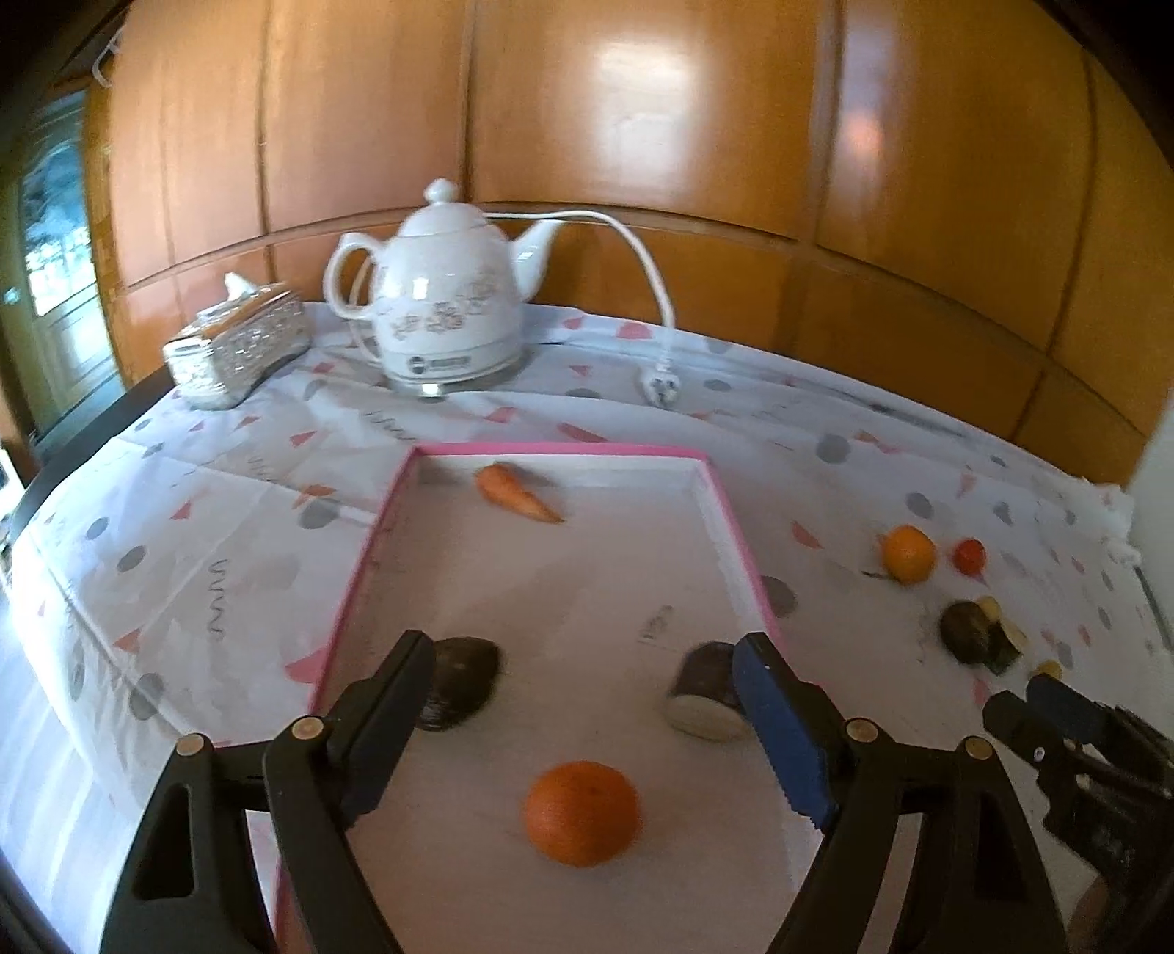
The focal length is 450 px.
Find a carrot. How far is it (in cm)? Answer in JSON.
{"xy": [518, 496], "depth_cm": 26.6}
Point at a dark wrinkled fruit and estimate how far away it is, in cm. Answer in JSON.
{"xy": [459, 690], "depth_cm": 15.4}
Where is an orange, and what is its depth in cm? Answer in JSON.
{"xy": [582, 812], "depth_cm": 12.0}
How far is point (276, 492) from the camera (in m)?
0.279
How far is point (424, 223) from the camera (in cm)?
31.9
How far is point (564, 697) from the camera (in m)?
0.183
